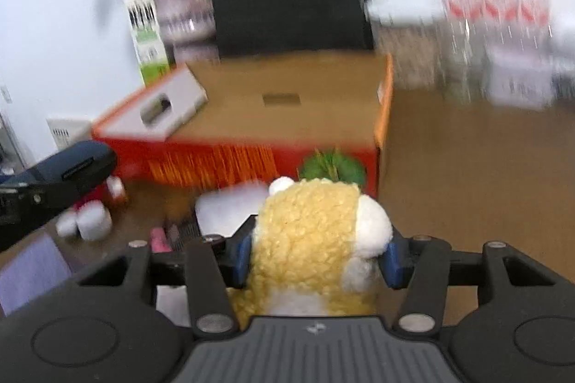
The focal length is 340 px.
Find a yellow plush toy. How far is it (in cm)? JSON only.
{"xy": [320, 234], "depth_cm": 11.0}
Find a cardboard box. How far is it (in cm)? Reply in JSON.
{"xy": [272, 110], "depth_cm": 48.8}
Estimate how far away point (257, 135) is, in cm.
43.5
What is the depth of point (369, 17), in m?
0.47
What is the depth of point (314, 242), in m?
0.11
